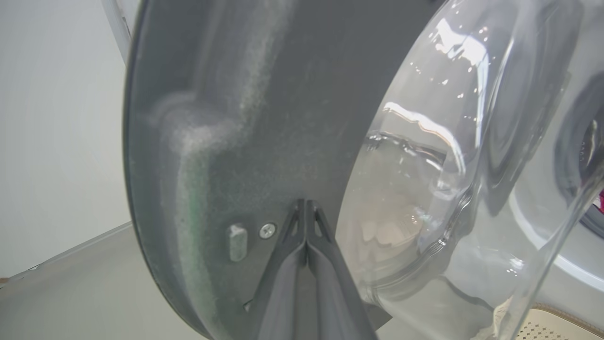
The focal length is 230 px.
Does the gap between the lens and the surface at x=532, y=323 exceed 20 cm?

yes

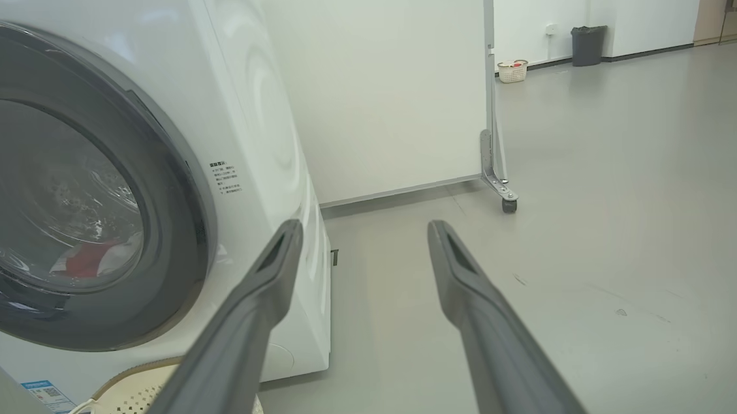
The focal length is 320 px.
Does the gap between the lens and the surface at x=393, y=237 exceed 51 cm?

yes

